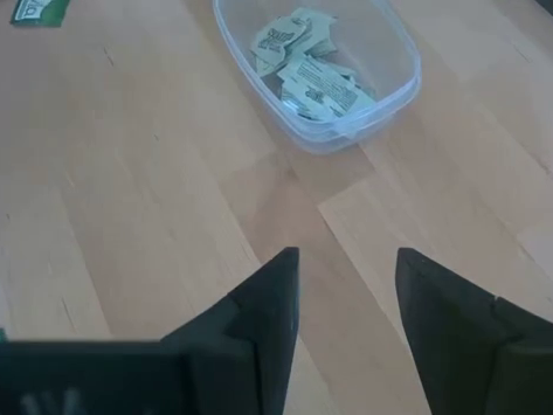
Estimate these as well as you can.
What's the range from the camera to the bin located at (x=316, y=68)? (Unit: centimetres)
I'd say 25.7 centimetres.
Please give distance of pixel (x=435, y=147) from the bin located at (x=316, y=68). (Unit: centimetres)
That's roughly 9.7 centimetres.
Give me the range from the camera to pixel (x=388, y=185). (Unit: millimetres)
Pixel (x=388, y=185) sits about 239 millimetres away.
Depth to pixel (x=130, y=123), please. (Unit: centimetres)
Its depth is about 27.7 centimetres.
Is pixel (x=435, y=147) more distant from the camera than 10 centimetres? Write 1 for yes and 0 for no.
1
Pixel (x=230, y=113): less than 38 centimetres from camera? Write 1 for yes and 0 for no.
1
